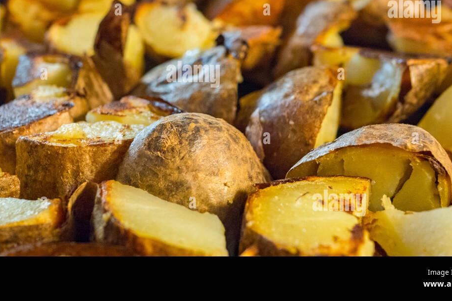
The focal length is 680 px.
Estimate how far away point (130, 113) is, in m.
0.182
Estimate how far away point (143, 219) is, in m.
0.140
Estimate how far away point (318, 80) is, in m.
0.195
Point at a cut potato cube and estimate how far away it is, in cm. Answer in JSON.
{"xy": [154, 225], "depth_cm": 13.9}
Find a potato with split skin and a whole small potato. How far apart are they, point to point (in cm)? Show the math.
Potato with split skin: at (388, 166), depth: about 15.9 cm
Whole small potato: at (195, 166), depth: about 15.2 cm
Difference across the image: about 4.5 cm
Depth difference = 15.9 - 15.2 = 0.7 cm
Distance = sqrt(difference across the image^2 + depth difference^2) = sqrt(4.5^2 + 0.7^2) = 4.6 cm
